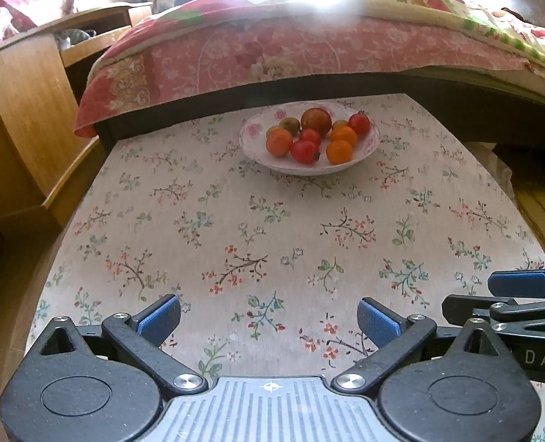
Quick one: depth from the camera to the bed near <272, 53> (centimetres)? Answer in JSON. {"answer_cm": 40.8}
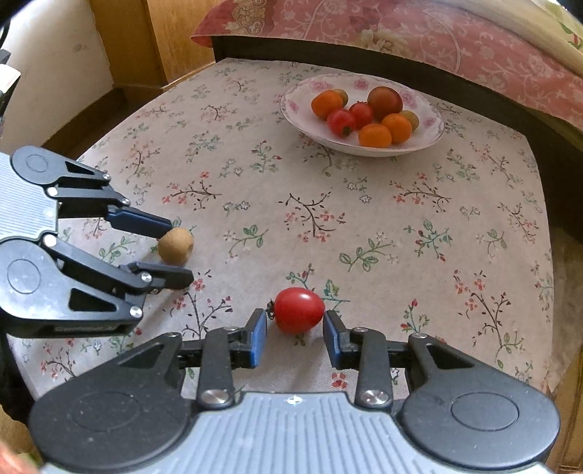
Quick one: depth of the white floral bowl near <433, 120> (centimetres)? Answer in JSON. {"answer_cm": 24.9}
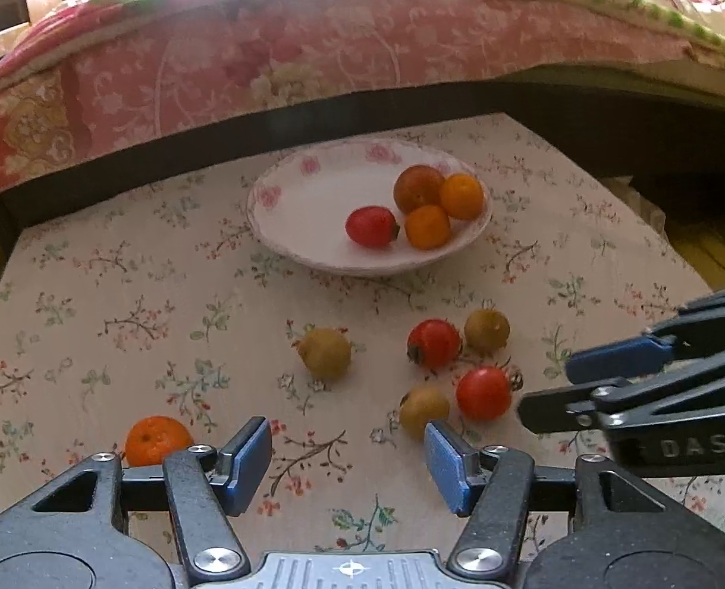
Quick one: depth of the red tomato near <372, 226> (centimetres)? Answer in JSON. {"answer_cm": 30.1}
